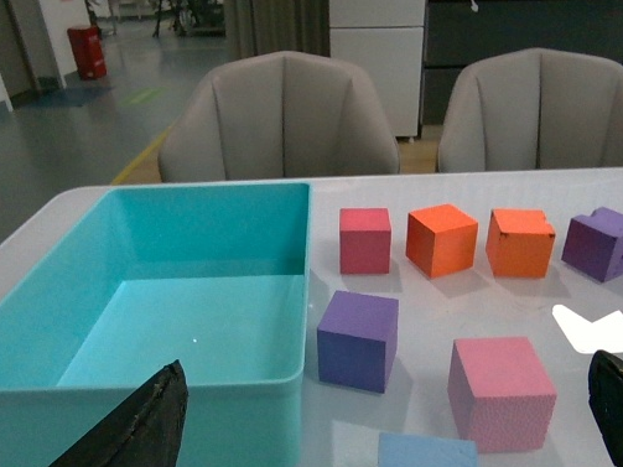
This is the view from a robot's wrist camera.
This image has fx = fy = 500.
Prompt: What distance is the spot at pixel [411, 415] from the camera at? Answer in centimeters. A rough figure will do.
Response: 40 centimeters

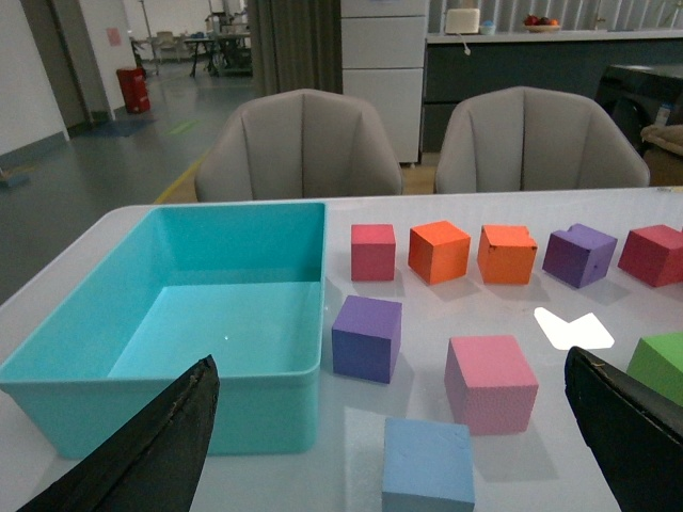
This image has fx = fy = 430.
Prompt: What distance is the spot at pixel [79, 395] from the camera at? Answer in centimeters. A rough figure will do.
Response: 31 centimeters

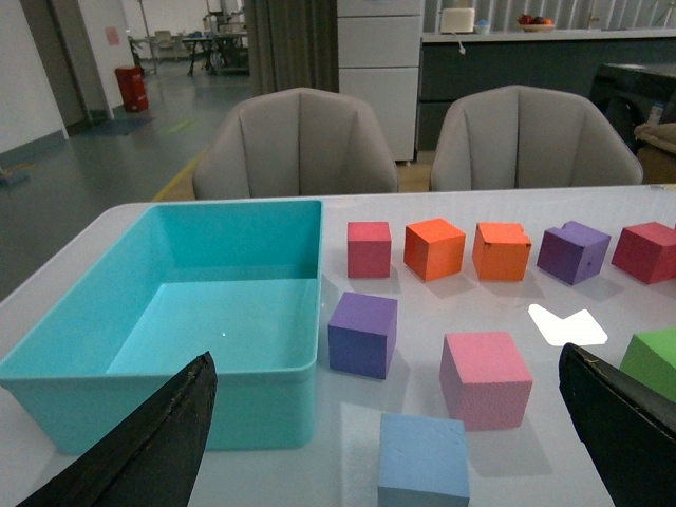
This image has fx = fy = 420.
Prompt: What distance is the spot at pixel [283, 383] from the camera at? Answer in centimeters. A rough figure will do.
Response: 31 centimeters

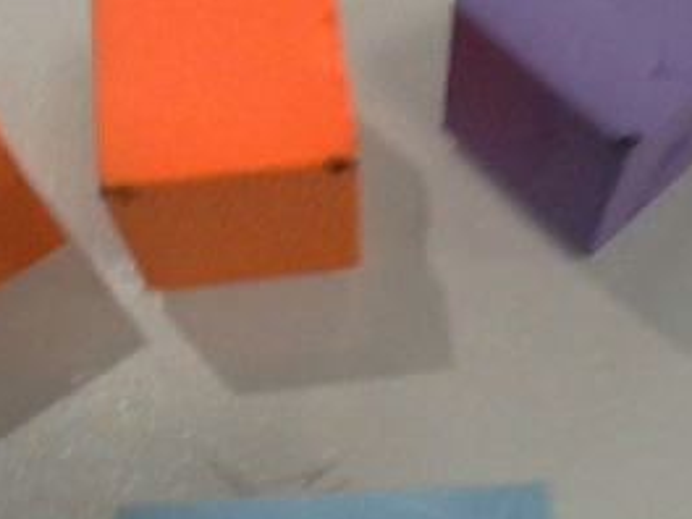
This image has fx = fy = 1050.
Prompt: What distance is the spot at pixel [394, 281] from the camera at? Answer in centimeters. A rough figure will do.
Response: 29 centimeters

